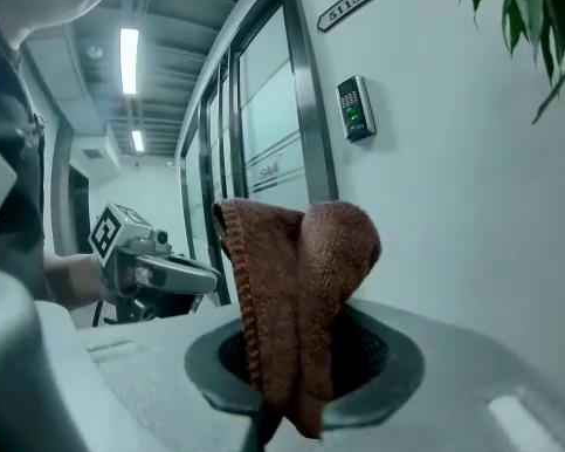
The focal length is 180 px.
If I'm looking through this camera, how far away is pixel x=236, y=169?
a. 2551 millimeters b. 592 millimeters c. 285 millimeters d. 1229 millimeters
d
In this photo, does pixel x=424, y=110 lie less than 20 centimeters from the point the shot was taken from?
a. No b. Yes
a
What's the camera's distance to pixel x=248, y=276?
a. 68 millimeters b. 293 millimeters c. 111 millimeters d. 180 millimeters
a
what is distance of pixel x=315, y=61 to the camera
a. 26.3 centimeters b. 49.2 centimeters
b
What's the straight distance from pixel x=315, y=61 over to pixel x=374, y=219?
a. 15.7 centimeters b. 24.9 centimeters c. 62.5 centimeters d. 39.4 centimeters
c
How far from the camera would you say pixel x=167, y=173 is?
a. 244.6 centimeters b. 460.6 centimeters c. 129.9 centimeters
b
